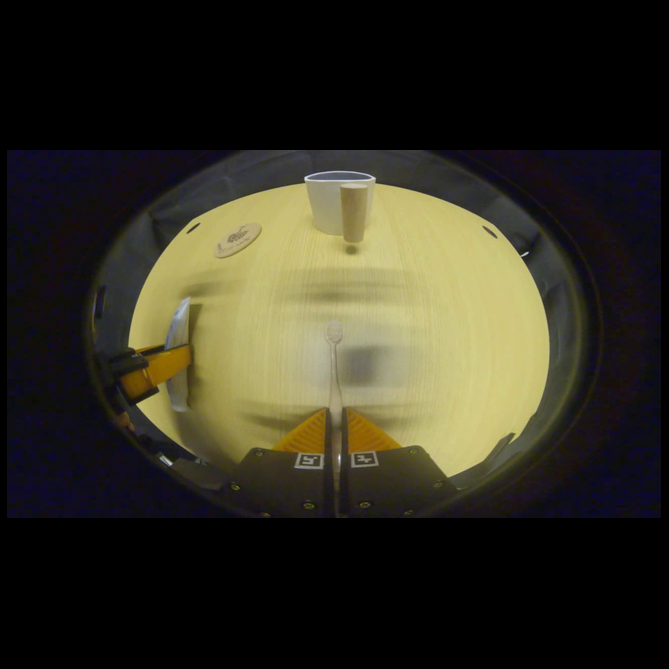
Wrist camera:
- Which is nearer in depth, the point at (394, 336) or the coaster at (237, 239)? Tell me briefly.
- The point at (394, 336), it seems.
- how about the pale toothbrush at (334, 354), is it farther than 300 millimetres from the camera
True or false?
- false
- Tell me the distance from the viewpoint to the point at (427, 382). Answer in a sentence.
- Its depth is about 142 millimetres.
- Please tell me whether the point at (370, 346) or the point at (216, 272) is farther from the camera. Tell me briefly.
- The point at (216, 272).
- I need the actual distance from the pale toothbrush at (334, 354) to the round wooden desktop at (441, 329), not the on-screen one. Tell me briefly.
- Looks like 119 millimetres.
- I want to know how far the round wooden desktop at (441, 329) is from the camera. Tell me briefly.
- About 150 millimetres from the camera.
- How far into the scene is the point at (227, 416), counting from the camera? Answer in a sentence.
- That's 144 millimetres.
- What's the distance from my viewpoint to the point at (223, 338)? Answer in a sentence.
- The camera is 160 millimetres from the point at (223, 338).
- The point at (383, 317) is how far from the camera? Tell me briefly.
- About 155 millimetres from the camera.
